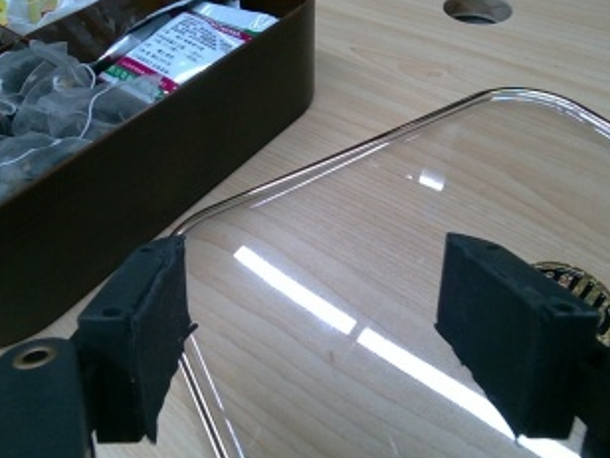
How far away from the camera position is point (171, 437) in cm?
15.0

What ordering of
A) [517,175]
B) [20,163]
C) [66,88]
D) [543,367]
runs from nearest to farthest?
[543,367], [20,163], [66,88], [517,175]

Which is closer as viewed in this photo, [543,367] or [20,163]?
[543,367]

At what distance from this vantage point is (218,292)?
0.19 meters

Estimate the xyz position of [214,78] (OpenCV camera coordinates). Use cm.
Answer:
(-4.0, -6.6, 18.6)

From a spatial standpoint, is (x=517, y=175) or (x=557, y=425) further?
(x=517, y=175)

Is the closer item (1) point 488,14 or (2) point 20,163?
(2) point 20,163

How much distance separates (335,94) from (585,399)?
23.5cm

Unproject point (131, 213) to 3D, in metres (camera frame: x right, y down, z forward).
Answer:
(-0.076, -0.007, 0.183)

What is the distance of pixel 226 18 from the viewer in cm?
23.2

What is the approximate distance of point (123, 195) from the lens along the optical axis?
17.4 centimetres

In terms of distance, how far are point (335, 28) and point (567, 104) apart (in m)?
0.17

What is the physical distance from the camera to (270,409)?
0.512 feet

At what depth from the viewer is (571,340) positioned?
0.07m

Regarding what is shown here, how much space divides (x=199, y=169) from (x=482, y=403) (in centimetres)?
15.5

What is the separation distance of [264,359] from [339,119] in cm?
15.2

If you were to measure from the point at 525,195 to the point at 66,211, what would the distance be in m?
0.21

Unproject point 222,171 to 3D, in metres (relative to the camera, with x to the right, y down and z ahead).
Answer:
(-0.043, -0.030, 0.223)

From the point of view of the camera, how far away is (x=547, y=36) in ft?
1.02

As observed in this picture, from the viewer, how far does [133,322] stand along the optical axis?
6.5 centimetres

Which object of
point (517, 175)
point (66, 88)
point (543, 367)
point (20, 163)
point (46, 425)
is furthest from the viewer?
point (517, 175)

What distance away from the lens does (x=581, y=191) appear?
8.65 inches

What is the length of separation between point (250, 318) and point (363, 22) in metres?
0.26
